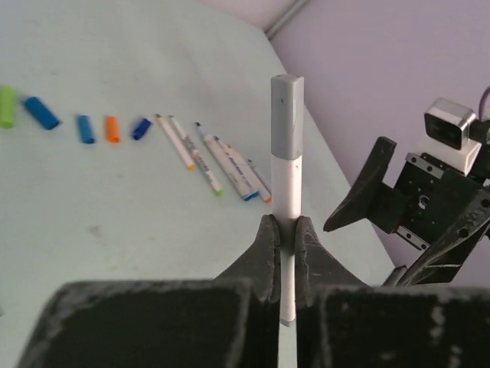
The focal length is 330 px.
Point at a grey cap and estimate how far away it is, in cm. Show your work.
Position in the image: (286, 83)
Opposite edges: (287, 75), (287, 159)
Apparent size = 159 - 75 = 84 px
Physical size ≈ 3.1 cm
Depth = focal length · physical size / apparent size = 330 · 3.1 / 84 = 12.2 cm
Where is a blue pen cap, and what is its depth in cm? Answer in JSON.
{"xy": [38, 110], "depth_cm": 31.6}
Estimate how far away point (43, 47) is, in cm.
36.3
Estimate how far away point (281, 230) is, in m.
0.13
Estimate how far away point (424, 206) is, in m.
0.36
